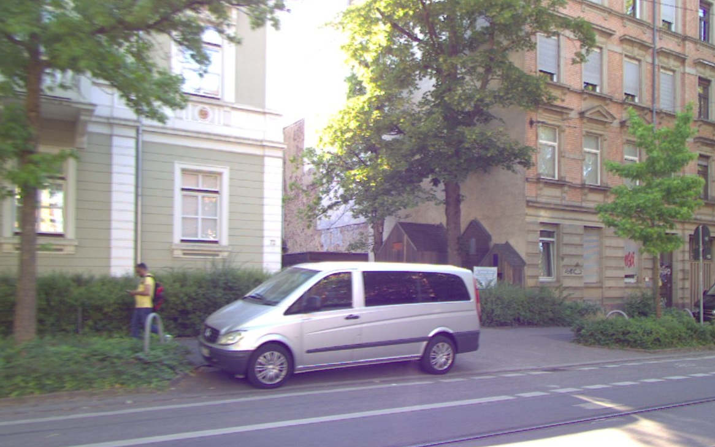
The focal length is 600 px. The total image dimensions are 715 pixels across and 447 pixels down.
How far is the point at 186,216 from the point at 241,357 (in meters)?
7.76

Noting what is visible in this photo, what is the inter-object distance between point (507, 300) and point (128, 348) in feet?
40.2

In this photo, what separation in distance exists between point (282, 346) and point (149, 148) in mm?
8015

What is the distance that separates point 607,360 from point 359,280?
5433mm

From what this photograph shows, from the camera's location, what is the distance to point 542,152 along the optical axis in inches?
878

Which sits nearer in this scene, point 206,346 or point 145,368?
point 145,368

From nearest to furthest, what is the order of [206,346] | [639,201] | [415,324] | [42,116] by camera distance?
[206,346] < [415,324] < [42,116] < [639,201]

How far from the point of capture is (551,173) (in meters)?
22.3

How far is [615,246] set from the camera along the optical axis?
23.6 metres

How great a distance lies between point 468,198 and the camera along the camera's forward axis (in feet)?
77.9

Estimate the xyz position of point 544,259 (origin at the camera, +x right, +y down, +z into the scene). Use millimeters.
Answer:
(7966, 1497, 25370)

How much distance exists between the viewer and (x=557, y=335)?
50.7 feet

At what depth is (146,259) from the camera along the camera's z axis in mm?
15009

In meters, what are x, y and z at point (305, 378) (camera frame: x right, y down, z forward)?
(-0.81, 2.35, 9.40)

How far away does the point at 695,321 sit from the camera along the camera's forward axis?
15.6 metres

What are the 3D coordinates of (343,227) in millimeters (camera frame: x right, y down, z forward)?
(-742, 241, 32578)

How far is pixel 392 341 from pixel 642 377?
404cm

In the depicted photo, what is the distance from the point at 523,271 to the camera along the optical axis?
69.1ft

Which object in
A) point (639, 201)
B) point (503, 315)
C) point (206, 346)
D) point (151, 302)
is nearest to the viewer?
point (206, 346)

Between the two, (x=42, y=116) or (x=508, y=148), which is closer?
(x=42, y=116)

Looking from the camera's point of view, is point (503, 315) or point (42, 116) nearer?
point (42, 116)

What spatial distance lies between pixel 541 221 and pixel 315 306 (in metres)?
14.5

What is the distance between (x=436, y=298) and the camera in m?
10.7
